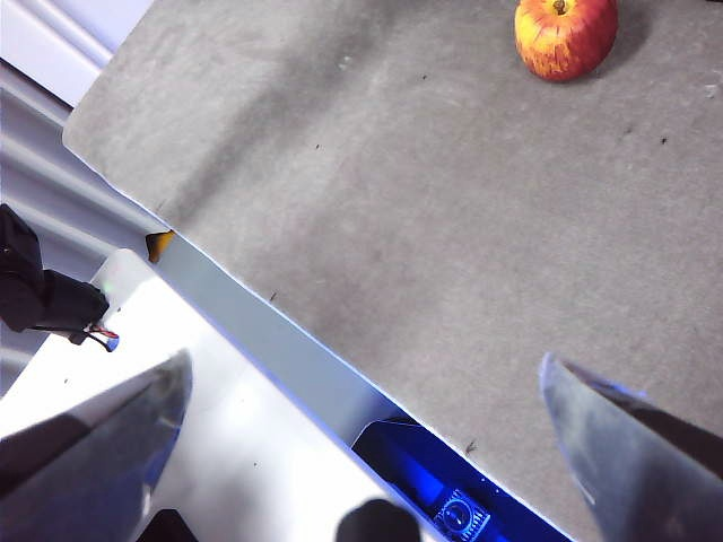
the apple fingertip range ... 12.6 inches
